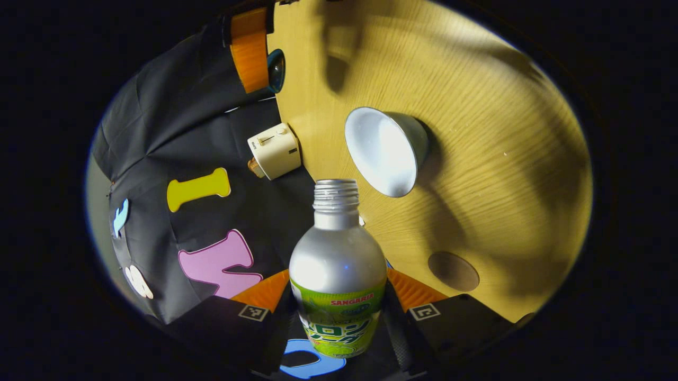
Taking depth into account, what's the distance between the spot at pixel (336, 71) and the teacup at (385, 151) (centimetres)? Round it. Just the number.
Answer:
15
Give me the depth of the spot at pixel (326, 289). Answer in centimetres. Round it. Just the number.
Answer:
8
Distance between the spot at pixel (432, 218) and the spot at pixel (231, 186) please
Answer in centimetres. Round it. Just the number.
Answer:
67
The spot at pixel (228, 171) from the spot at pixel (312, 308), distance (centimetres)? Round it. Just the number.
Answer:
72
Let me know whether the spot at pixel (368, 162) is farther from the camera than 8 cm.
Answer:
yes
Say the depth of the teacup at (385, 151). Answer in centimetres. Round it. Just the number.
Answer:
13
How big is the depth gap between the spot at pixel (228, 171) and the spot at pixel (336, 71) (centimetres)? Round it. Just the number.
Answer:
44
